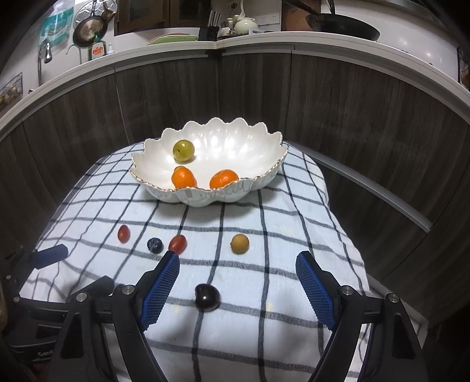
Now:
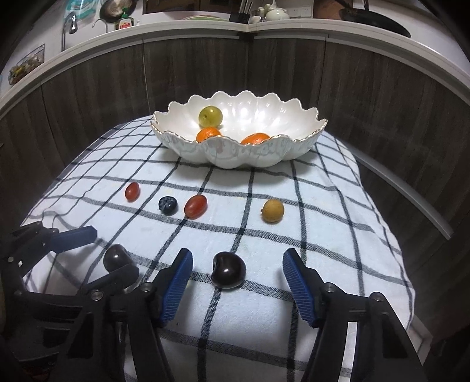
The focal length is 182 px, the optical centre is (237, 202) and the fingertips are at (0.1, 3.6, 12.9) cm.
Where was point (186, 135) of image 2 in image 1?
[162, 176]
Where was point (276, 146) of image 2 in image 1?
[238, 187]
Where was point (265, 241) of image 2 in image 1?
[235, 270]
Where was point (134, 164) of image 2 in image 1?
[120, 204]
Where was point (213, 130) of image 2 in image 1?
[185, 171]
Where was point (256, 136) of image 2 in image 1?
[223, 173]
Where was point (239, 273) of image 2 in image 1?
[214, 299]
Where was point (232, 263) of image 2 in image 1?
[208, 291]
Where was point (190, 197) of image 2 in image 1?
[172, 238]
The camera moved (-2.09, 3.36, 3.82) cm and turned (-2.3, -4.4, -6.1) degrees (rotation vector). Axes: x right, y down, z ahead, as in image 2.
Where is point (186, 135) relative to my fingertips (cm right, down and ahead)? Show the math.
In image 1: (162, 176)
Lens distortion: too large to triangulate
Estimated depth ≈ 31.2 cm
Right of the camera ≈ -9.5 cm
Down from the camera ≈ -12.4 cm
From the fingertips = (right, down, depth) - fingertips = (-9.5, -12.4, 31.2) - (0.1, 3.6, 12.9) = (-9.6, -16.0, 18.3) cm
Is that point where the fingertips would close? no
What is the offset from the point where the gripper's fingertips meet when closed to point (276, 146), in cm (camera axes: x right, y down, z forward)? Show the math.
In image 1: (238, 187)
Lens distortion: too large to triangulate
Estimated depth ≈ 18.2 cm
Right of the camera ≈ 4.1 cm
Down from the camera ≈ -5.9 cm
From the fingertips = (right, down, depth) - fingertips = (4.1, -5.9, 18.2) - (0.1, 3.6, 12.9) = (4.0, -9.5, 5.3) cm
Is that point where the fingertips would close? no
